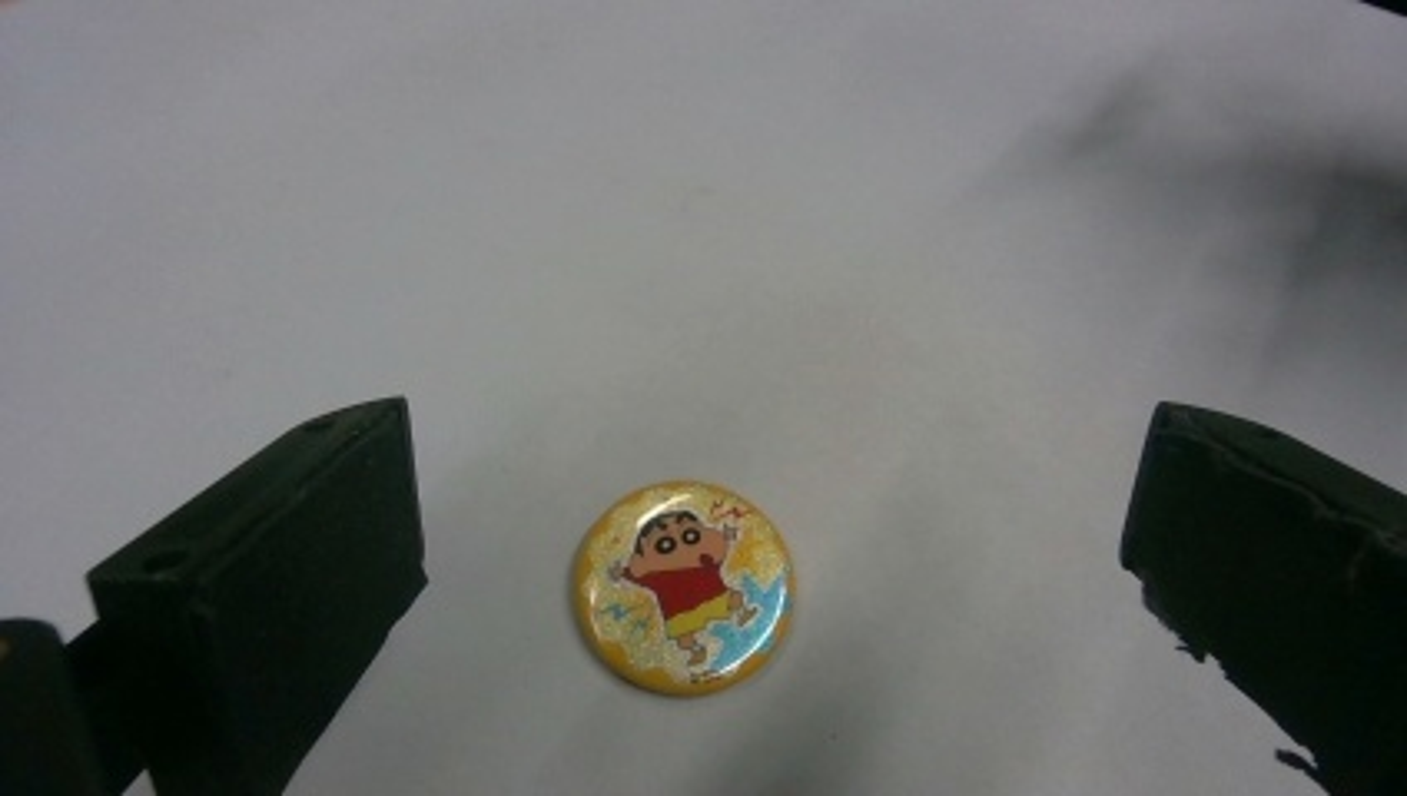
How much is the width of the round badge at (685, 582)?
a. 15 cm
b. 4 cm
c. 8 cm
b
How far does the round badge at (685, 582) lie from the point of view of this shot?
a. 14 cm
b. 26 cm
a
